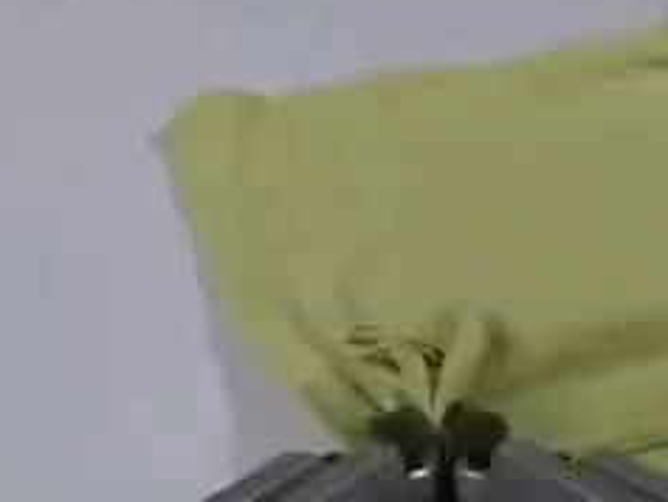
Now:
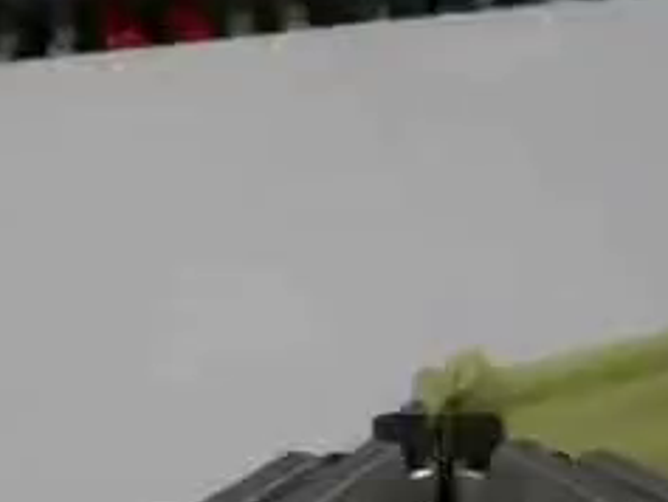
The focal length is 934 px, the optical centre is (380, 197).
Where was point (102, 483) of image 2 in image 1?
[59, 225]
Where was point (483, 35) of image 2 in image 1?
out of view
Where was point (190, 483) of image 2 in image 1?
[123, 226]
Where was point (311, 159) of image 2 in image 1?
[278, 20]
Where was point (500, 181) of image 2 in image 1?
[432, 37]
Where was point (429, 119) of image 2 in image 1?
out of view
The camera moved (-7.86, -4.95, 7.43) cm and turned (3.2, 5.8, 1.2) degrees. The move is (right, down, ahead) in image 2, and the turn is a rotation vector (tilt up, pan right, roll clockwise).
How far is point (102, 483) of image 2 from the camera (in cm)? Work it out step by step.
In image 1: (59, 225)
Lens distortion: small
Corrected for the turn = (59, 225) rotated by (-3.2, -5.8, -1.2) degrees = (-51, 288)
Shift in y = 288 - 483 = -195 px
Pixels from centre = 288 - 197 = 91 px
Depth = (focal length · move down - pixels from centre · move ahead) / shift = (934 · (-4.95) - 91 · 7.43) / (-195) = (-4623.3 - 676.13) / (-195) = -5299.43 / (-195) = 27.2 cm
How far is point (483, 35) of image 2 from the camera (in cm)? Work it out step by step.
In image 1: out of view, so can't triangulate
Estimated depth ≈ 58.6 cm
